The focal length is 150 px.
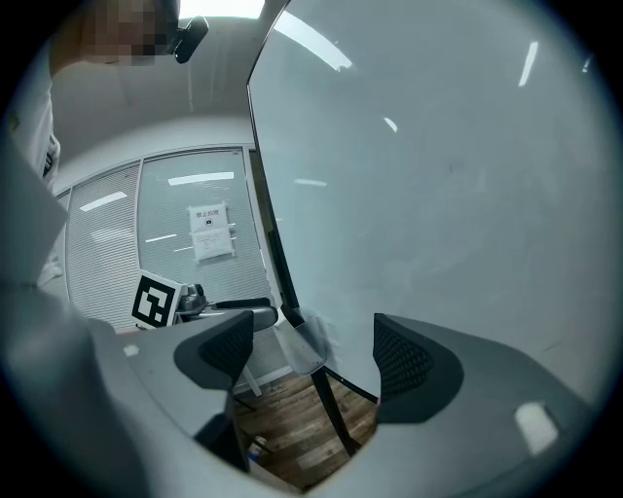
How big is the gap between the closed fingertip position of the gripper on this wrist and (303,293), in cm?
16.3

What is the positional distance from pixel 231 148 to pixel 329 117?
1.652 metres

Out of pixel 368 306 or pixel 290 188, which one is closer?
pixel 368 306

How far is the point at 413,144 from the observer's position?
8.2cm

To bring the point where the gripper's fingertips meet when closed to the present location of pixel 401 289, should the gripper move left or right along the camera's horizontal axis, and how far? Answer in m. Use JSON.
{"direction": "right", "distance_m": 0.086}

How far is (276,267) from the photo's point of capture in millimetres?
315

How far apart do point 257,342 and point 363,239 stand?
4.517 ft

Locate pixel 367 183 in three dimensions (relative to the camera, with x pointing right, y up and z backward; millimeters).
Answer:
(50, 57, -122)

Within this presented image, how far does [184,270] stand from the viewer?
37.10 inches

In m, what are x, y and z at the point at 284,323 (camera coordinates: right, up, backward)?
(-0.041, -0.116, -0.206)

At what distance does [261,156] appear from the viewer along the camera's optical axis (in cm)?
30.5

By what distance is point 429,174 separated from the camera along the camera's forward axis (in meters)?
0.080

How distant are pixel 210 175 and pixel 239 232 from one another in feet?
2.075

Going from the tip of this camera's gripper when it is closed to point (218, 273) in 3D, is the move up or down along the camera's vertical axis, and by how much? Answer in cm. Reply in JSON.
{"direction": "down", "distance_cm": 16.8}

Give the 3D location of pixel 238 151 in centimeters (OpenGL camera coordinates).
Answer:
(-76.1, 99.5, -129.2)

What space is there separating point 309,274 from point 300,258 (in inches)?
1.27

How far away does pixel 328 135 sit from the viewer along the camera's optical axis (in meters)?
0.143

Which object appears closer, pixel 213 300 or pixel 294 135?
pixel 294 135

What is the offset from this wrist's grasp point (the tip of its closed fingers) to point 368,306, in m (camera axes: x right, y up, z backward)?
(0.069, -0.013, -0.043)

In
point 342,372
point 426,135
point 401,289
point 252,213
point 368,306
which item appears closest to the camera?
point 426,135

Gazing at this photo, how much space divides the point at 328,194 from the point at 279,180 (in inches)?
5.20

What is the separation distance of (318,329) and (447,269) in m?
0.210

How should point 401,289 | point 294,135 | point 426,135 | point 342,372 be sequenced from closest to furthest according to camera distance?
1. point 426,135
2. point 401,289
3. point 294,135
4. point 342,372

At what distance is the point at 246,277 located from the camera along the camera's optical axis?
1164mm

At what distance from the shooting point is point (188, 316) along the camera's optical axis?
0.132m

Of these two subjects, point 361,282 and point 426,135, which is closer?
point 426,135

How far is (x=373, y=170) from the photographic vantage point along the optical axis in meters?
0.115
